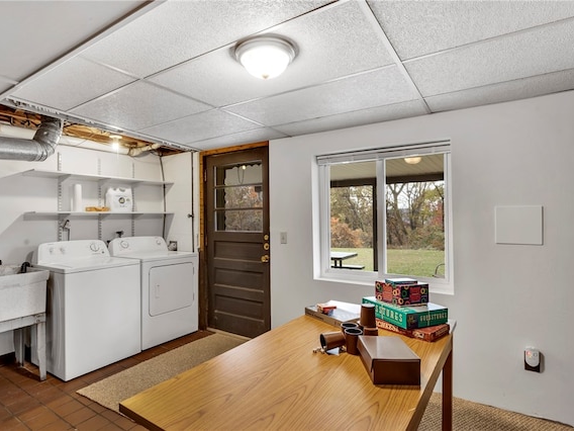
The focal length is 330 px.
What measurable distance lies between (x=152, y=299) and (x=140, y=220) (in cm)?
122

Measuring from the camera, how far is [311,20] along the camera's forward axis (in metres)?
1.38

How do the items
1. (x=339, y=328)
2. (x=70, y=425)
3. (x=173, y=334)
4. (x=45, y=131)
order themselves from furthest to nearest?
1. (x=173, y=334)
2. (x=45, y=131)
3. (x=70, y=425)
4. (x=339, y=328)

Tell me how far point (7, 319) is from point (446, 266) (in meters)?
3.53

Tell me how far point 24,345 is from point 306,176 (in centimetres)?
310

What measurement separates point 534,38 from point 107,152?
401cm

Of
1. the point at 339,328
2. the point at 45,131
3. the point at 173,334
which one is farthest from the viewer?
the point at 173,334

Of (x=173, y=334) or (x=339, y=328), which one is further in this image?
(x=173, y=334)

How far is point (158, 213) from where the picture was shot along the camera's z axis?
4.27 meters

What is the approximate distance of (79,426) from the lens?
2174mm

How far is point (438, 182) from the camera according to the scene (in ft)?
9.36

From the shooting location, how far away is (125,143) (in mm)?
3927

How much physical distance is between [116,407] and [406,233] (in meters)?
2.67

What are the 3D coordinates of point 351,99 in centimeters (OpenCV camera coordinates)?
(44, -80, 233)

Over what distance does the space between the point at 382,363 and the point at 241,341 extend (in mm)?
2713

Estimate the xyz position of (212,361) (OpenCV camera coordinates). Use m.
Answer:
(-0.31, 0.60, 1.37)

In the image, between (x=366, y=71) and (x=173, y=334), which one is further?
(x=173, y=334)

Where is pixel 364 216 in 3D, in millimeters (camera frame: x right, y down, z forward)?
(722, 5, 3171)

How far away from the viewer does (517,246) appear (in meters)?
2.42

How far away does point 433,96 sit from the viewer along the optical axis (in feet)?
7.60

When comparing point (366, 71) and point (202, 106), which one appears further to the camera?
point (202, 106)

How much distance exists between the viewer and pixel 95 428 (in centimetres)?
217

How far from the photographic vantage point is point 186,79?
75.4 inches
